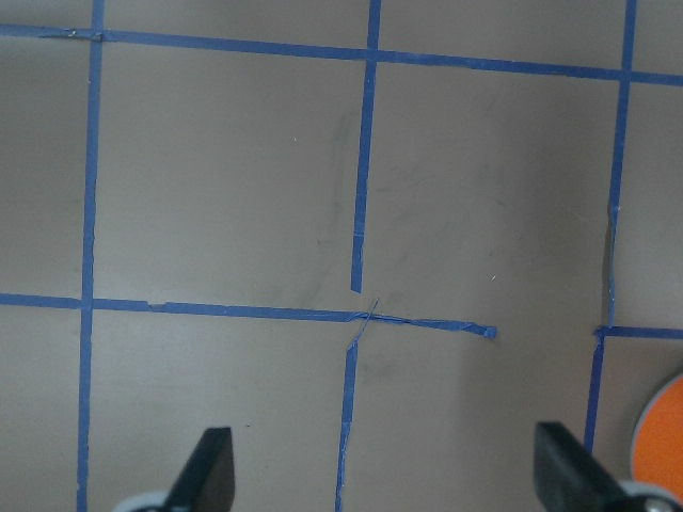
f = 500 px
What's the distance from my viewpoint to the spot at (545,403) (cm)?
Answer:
48 centimeters.
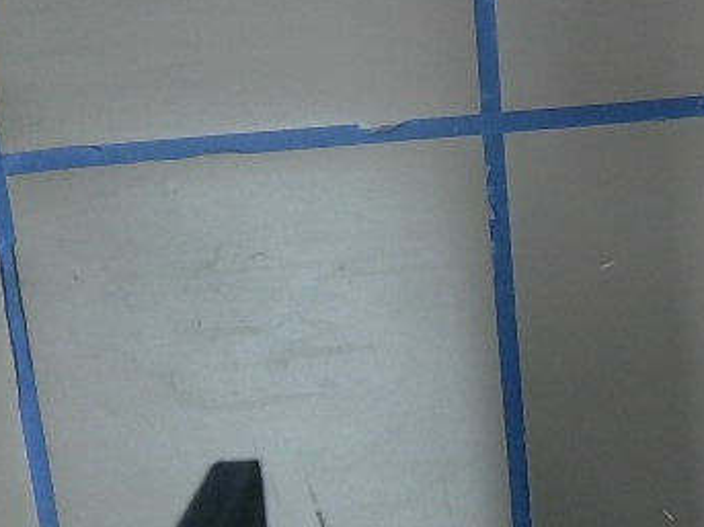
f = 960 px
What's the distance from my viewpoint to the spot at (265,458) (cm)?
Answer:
50 centimeters.
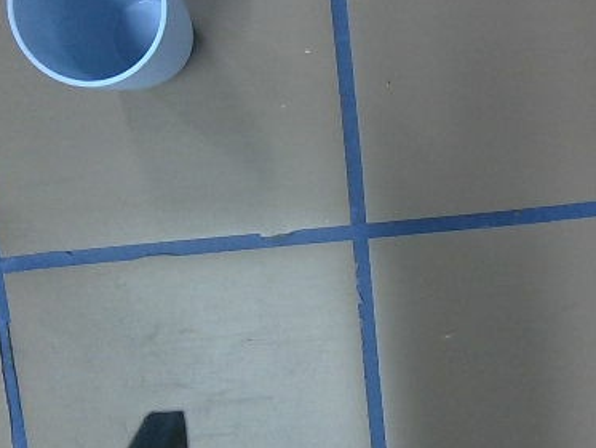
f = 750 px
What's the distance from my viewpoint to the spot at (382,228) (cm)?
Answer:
47 centimeters.
